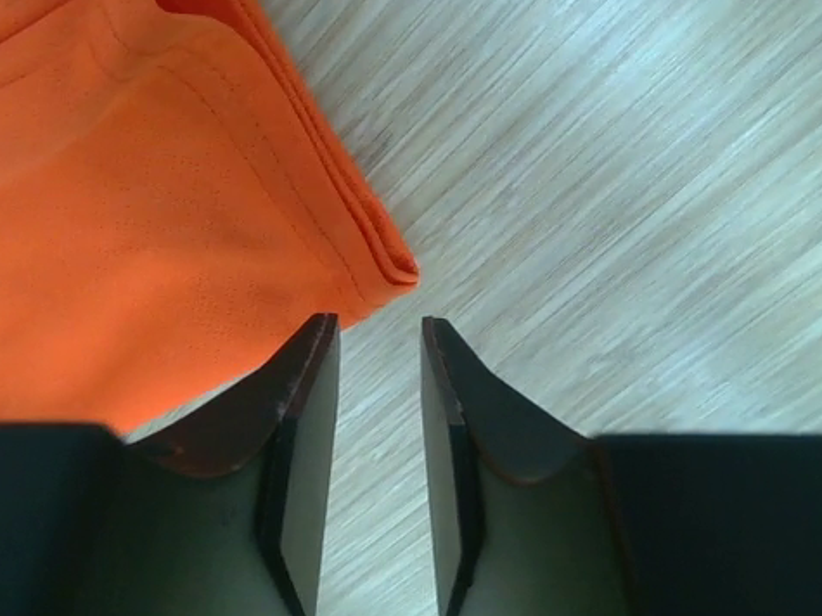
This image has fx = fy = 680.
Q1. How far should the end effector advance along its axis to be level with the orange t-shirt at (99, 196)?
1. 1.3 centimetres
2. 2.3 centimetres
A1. 2

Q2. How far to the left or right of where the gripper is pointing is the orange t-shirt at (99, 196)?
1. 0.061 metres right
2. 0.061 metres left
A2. 2

